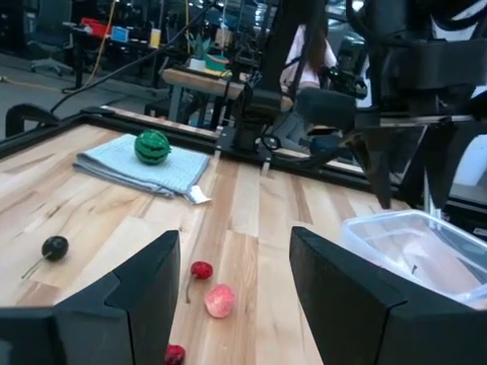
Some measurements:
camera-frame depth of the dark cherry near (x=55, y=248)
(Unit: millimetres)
319 mm
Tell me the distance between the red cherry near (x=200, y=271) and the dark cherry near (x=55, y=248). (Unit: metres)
0.15 m
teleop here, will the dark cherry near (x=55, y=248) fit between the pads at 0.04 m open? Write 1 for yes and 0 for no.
1
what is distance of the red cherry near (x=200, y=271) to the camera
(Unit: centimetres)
34 cm
